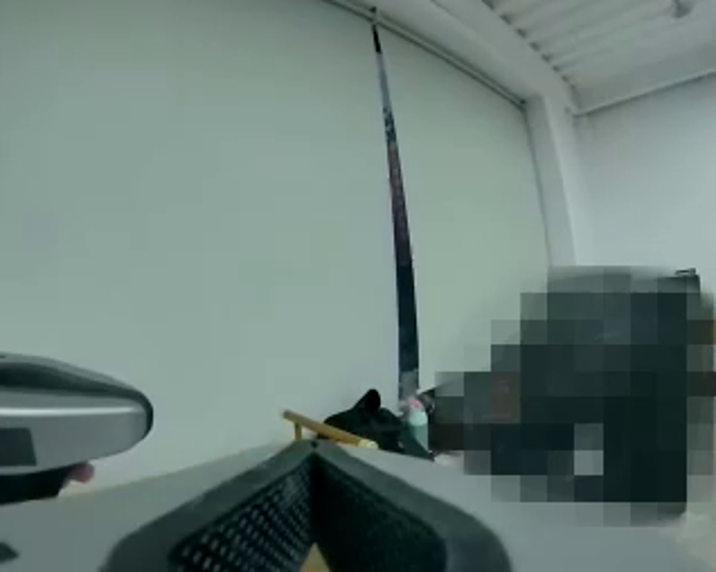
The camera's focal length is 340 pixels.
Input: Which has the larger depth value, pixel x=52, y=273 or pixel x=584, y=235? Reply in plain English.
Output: Between pixel x=52, y=273 and pixel x=584, y=235, the one lying at greater depth is pixel x=584, y=235.
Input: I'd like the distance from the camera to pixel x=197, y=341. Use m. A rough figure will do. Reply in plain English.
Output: In camera coordinates, pixel x=197, y=341 has a depth of 1.0 meters.
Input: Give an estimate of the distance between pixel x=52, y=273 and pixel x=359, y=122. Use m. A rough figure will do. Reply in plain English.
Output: As the crow flies, pixel x=52, y=273 to pixel x=359, y=122 is 1.4 meters.
